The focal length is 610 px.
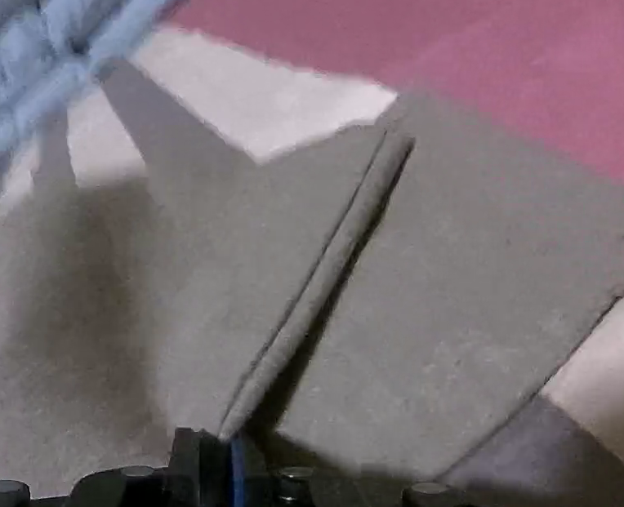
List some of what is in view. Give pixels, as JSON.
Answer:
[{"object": "grey pant leg", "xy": [323, 255]}]

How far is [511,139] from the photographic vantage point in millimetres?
213

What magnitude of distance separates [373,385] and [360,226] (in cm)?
6.0

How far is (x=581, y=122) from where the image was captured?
200 millimetres

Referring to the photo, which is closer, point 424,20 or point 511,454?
point 511,454

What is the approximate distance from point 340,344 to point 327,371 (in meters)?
0.01

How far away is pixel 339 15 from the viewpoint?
0.40 m

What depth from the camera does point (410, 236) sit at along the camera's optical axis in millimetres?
200

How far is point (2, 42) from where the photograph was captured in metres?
0.73

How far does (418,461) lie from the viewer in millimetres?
143

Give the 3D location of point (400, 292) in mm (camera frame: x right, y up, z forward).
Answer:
(27, -12, 184)

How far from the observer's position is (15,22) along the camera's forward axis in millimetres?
731

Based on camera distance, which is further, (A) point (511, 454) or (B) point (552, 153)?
(B) point (552, 153)

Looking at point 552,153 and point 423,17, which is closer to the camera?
point 552,153

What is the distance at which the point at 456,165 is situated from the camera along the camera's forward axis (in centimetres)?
21.4

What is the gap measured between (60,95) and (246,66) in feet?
1.44

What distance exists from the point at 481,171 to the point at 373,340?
0.07 meters

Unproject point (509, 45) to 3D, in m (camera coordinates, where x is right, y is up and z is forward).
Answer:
(0.093, 0.096, 0.262)
